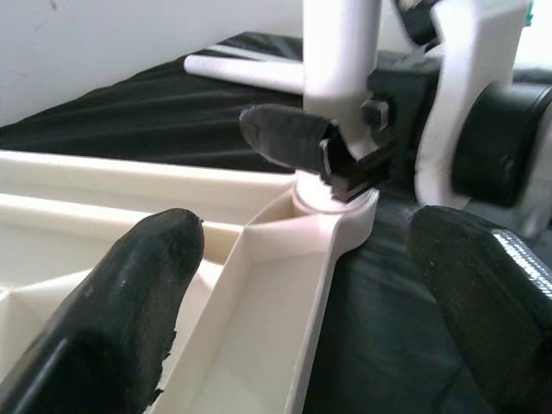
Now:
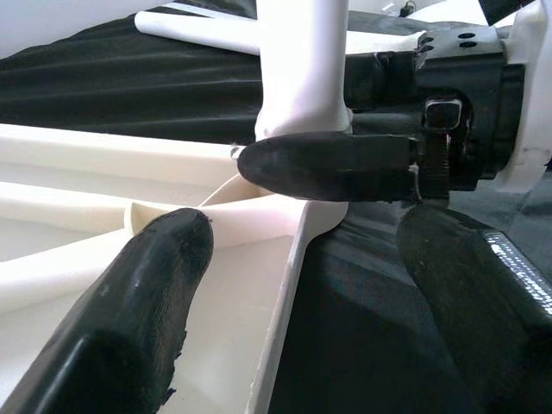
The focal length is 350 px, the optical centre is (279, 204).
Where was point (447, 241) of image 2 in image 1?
on the gripper
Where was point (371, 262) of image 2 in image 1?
[395, 280]
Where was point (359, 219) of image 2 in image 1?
[385, 241]
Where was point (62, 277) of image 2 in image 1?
hidden
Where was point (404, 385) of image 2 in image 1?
[423, 389]
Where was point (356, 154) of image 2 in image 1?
moved
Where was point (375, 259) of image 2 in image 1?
[399, 277]
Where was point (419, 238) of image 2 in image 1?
on the gripper
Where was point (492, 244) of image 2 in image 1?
on the gripper
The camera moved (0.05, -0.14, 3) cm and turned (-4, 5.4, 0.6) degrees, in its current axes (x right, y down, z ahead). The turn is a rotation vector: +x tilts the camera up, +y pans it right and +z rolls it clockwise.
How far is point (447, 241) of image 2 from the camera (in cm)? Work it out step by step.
Same point in image 1: it moves with the camera, so can't triangulate
Estimated depth ≈ 7.6 cm
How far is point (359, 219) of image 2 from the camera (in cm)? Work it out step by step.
Same point in image 1: (385, 241)
Lens distortion: small
Corrected for the turn = (385, 241) rotated by (4, -5.4, -0.6) degrees = (350, 215)
Disparity in x = 350 - 359 = -9 px, too small to triangulate
Estimated depth ≈ 22.1 cm
